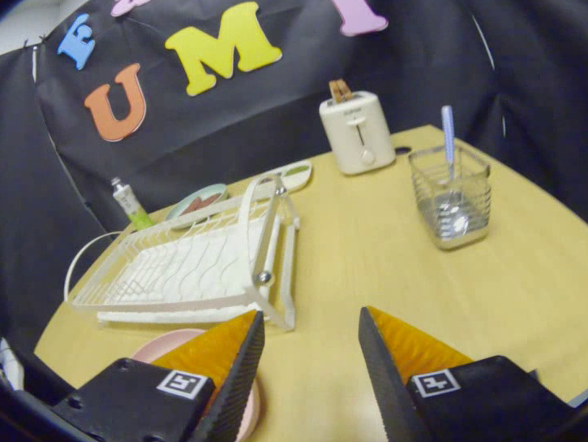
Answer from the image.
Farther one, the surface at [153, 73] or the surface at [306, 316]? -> surface at [153, 73]
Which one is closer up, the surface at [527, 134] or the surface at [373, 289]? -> surface at [373, 289]
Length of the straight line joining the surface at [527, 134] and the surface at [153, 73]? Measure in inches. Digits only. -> 51.9
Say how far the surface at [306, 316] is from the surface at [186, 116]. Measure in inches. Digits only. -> 32.1
